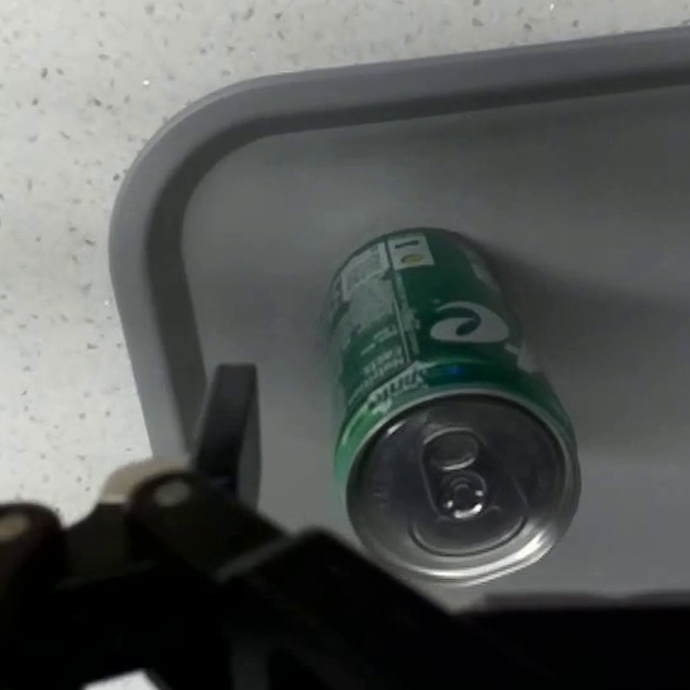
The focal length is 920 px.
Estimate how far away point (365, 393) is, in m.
0.214
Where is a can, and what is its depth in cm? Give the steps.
Position in the image: (456, 446)
Endpoints: (336, 444), (540, 370)
Apparent size = sqrt((540 - 336)^2 + (444 - 370)^2) = 217 px
True size: about 5.0 cm
Depth = focal length * true size / apparent size = 920 * 5.0 / 217 = 21.2 cm
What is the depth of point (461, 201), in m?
0.292
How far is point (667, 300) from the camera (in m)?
0.311
